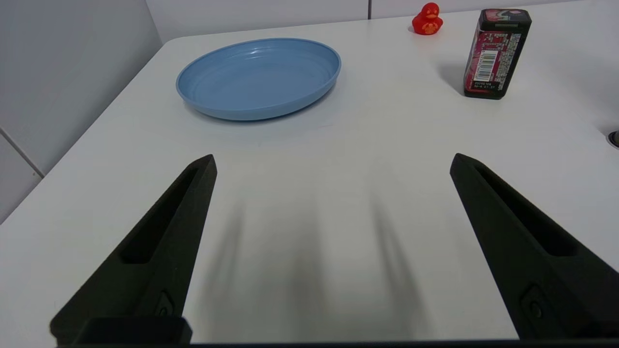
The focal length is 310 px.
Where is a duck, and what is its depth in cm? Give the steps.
Location: (427, 19)
Edge pixels: (411, 24), (438, 16)
Span in the image = √((438 - 411)² + (24 - 16)²) = 28 px
True span ≈ 4.1 cm
Distance = focal length × true span / span in the image = 310 × 4.1 / 28 = 45.4 cm
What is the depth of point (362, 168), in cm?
27.1
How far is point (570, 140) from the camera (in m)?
0.277
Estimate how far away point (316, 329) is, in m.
0.174
